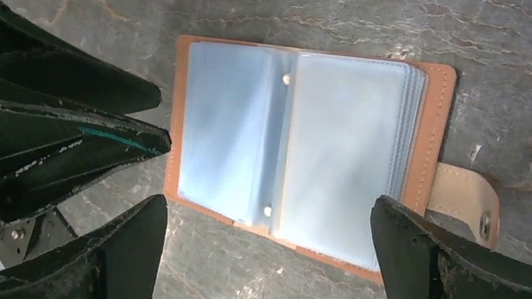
| sideways alignment to the card holder @ (291, 136) | 1.2 cm right. |
| TCP to the card holder @ (291, 136) along tool axis | 5.6 cm. |
